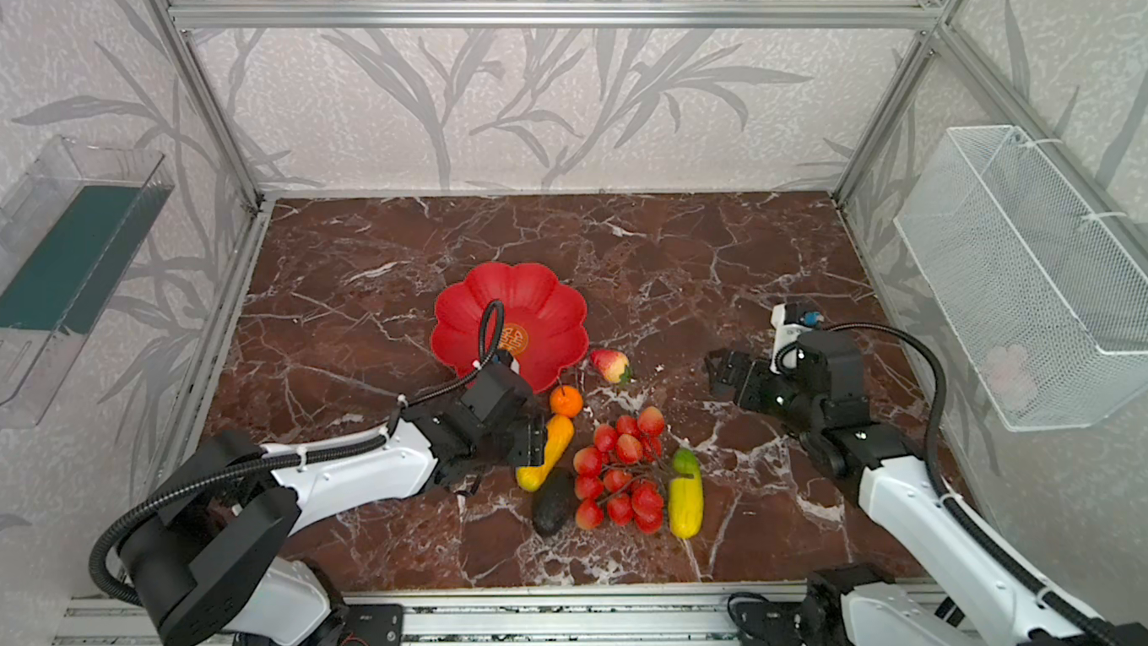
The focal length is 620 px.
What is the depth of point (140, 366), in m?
0.930
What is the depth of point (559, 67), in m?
1.069
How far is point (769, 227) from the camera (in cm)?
119.8
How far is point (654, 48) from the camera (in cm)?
104.2
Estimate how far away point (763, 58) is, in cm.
106.0
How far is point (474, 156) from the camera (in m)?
1.214
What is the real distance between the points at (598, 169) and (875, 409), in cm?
62.9
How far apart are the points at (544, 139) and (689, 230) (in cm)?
32.8
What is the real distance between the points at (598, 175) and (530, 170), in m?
0.136
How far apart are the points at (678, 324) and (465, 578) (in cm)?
51.6
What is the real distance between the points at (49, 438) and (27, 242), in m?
0.241
